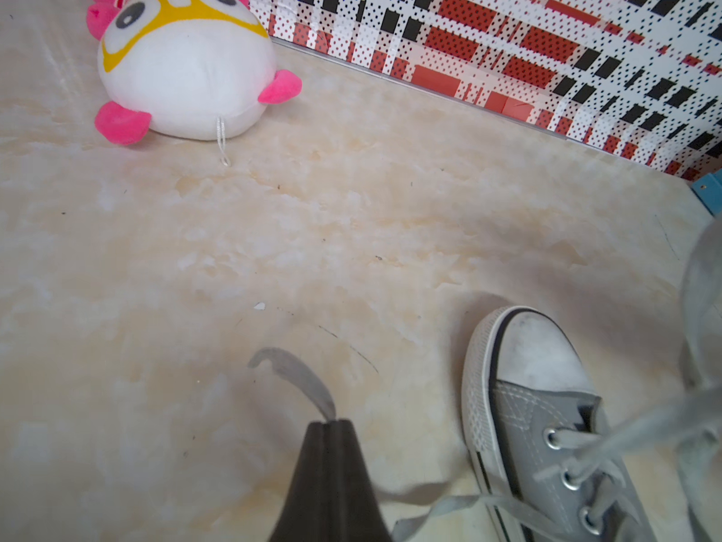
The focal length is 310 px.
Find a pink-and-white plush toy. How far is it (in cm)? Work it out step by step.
Location: (188, 70)
Edges: (99, 75), (294, 75)
Span in pixels = 294 - 99 = 195 px
Physical span ≈ 13.7 cm
Distance = focal length × physical span / span in pixels = 310 × 13.7 / 195 = 21.8 cm
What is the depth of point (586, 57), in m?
0.39
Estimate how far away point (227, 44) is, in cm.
20.7
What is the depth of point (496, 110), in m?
0.45
